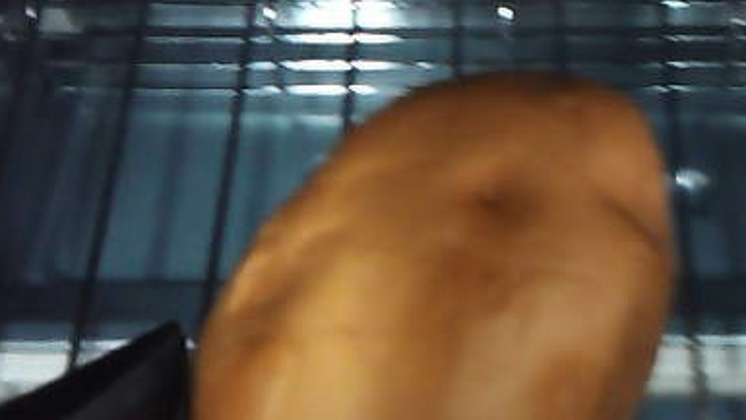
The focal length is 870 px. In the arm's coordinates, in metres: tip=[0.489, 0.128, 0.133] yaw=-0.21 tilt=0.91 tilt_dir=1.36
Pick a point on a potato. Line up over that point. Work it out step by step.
Potato: pixel (452, 337)
Where the gripper would land: (503, 345)
Gap right in the image ≈ -0.006 m
Gap up in the image ≈ -0.011 m
Image right, in the arm's axes = (cos(yaw), sin(yaw)) = (cos(-0.21), sin(-0.21)) = (0.978, -0.208)
Image up, in the arm's axes = (-sin(yaw), cos(yaw)) = (0.208, 0.978)
Move = gap right × image right + gap up × image up = -0.006 × (0.978, -0.208) + (-0.011) × (0.208, 0.978) = (-0.008, -0.010) m
Target = tip + move = (0.489, 0.128) + (-0.008, -0.010) = (0.481, 0.118) m
Length of the move = √((-0.008)² + (-0.010)²) = 0.013 m
Lined up already (within 0.02 m)? 0.013 < 0.02, so yes
